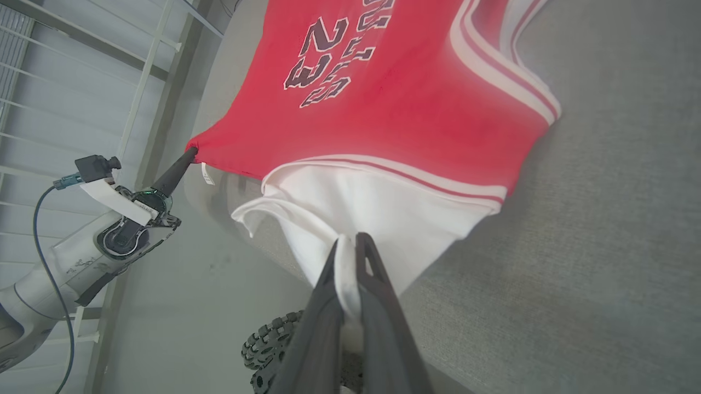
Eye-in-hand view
* **pixel 538,244 distance from lens:** 14.8 centimetres
* **estimated depth of pixel 541,233:** 14.7 centimetres
* **Euclidean distance pixel 216,137 to pixel 467,251:** 36.7 centimetres
* **depth at pixel 467,251:** 17.1 centimetres
* **foreground pick, pixel 216,137 vs pixel 131,56:** Pixel 216,137
